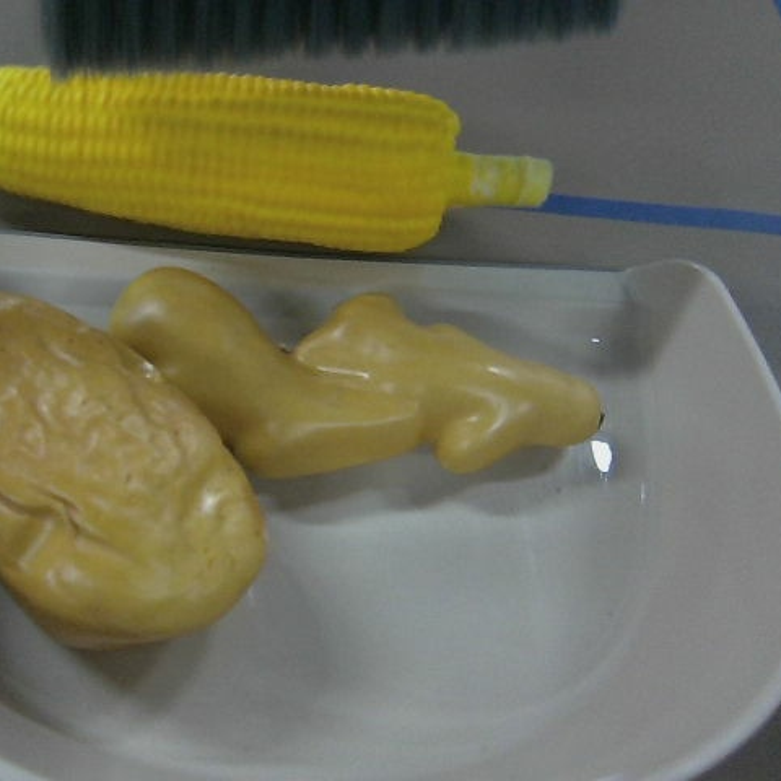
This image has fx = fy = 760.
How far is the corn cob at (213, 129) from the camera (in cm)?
21.5
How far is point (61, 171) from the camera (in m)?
0.22
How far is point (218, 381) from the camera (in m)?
0.18
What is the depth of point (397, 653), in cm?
18.7
